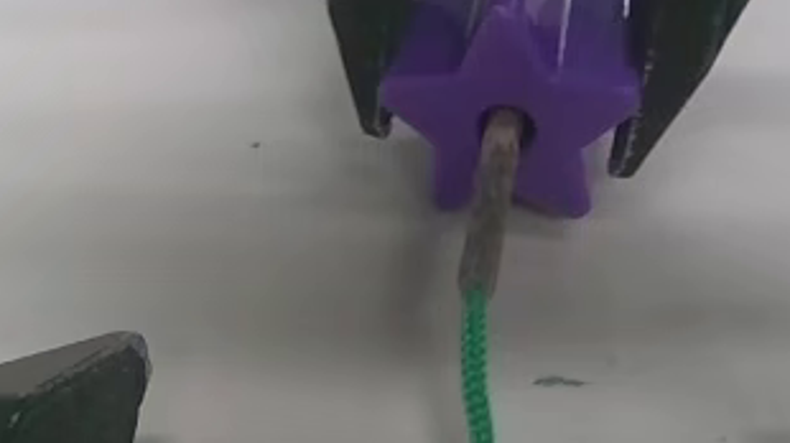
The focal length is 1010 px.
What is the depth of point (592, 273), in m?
0.131
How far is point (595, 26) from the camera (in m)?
0.126
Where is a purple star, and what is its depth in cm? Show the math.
Position in the image: (516, 64)
Endpoints: (406, 29), (634, 112)
Apparent span = √((634 − 406)² + (112 − 29)²) = 243 px
Physical span ≈ 3.0 cm
Distance = focal length × physical span / apparent span = 1010 × 3.0 / 243 = 12.5 cm
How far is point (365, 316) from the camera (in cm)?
12.6
